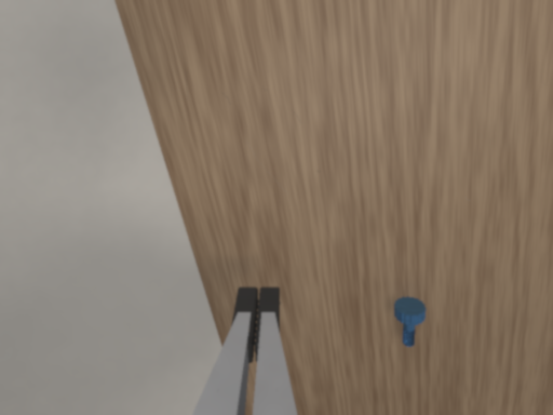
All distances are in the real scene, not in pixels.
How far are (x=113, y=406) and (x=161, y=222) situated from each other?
138 millimetres

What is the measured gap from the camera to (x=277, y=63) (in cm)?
13.9

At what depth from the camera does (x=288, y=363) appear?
0.201m

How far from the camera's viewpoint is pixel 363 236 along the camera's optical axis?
0.167m

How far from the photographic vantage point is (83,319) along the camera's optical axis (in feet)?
0.647

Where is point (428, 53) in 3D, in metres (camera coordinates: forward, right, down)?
(0.135, 0.057, -0.058)

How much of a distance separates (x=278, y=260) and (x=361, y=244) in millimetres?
41

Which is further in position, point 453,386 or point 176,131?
point 453,386

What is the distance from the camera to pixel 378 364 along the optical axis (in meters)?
0.198

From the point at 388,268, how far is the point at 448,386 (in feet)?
0.287

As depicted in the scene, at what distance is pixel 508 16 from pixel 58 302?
243 millimetres

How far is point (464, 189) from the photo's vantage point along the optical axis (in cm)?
15.5

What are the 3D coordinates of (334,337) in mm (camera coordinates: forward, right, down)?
(192, 31, 70)

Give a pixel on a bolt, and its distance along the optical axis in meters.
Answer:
(409, 317), 0.167 meters

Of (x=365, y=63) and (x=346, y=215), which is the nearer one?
(x=365, y=63)

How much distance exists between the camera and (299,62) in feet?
0.455

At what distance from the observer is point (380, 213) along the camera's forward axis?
0.162 meters

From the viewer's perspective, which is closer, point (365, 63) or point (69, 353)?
point (365, 63)
